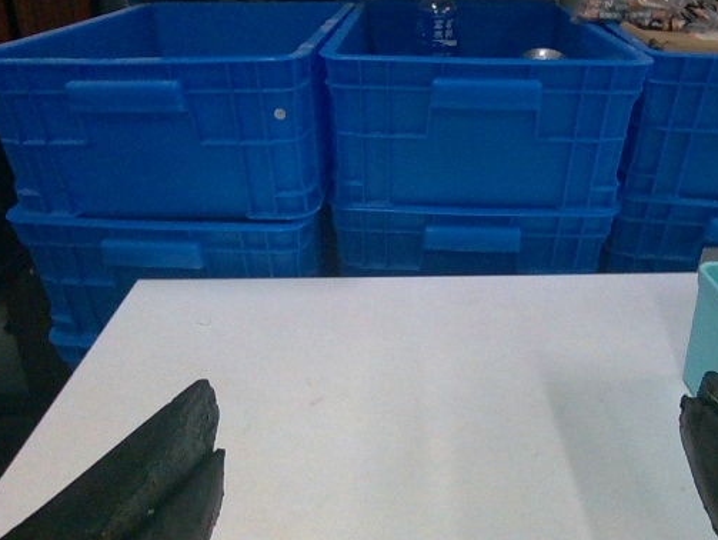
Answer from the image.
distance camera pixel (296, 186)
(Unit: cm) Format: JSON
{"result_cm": 57}

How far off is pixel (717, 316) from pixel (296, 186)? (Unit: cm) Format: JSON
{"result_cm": 38}

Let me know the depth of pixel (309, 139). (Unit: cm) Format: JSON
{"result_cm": 57}

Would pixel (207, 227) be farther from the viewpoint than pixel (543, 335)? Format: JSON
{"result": true}

